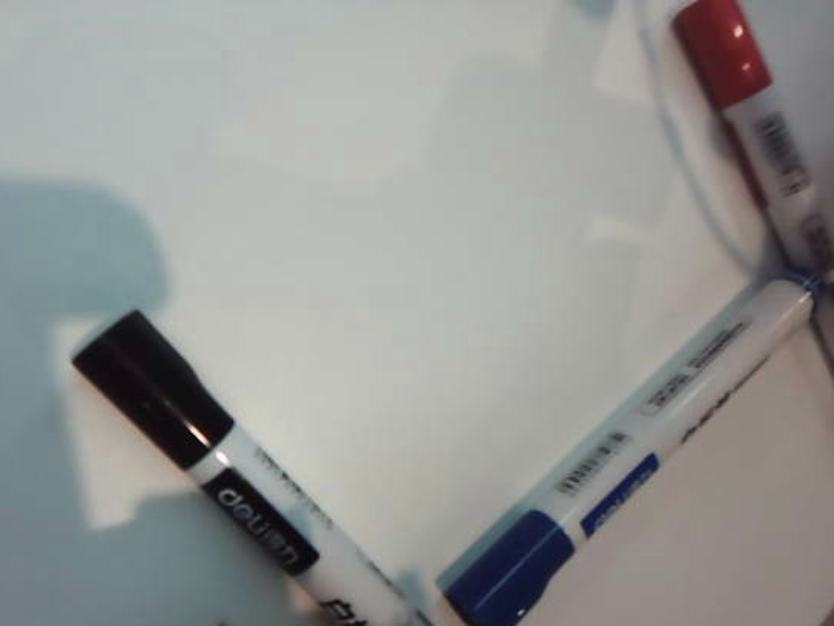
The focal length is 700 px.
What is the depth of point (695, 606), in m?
0.201
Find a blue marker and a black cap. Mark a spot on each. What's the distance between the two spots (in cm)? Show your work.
Blue marker: at (498, 588), depth ≈ 16.4 cm
Black cap: at (130, 362), depth ≈ 13.6 cm
Offset in the image plane ≈ 9.2 cm
Depth offset = 16.4 - 13.6 = 2.8 cm
Straight-line distance = √(offset in the image plane² + depth offset²) = √(9.2² + 2.8²) = 9.6 cm
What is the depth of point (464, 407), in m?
0.175
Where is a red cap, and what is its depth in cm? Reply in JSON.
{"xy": [714, 30], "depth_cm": 19.4}
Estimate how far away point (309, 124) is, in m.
0.162
